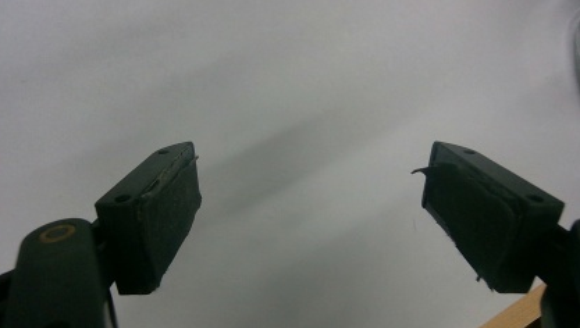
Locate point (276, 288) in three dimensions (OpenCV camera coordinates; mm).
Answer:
(-7, 65, 158)

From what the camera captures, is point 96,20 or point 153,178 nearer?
point 153,178

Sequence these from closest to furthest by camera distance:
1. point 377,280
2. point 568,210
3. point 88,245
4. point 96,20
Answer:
1. point 88,245
2. point 96,20
3. point 377,280
4. point 568,210

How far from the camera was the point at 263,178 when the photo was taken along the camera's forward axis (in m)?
0.156

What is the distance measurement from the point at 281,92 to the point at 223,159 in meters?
0.046

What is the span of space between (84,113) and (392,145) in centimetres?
15.7

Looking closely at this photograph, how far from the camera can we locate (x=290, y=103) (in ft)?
0.520

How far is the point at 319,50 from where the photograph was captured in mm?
161

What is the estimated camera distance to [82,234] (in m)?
0.067

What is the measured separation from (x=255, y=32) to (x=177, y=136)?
0.066 metres

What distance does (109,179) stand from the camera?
0.143 meters

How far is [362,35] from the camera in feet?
0.543

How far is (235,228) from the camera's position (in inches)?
6.05

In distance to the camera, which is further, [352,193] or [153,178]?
[352,193]

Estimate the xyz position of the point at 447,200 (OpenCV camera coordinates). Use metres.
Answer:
(0.049, 0.012, 0.094)

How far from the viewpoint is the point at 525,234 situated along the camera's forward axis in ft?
0.221

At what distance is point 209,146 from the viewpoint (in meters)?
0.151

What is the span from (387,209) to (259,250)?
0.244 feet

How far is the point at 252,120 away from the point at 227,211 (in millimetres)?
48

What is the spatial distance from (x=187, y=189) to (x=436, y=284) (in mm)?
156

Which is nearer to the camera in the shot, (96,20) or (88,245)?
(88,245)

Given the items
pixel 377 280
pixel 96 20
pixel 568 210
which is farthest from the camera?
pixel 568 210

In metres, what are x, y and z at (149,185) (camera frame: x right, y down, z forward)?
(-0.035, 0.005, 0.075)
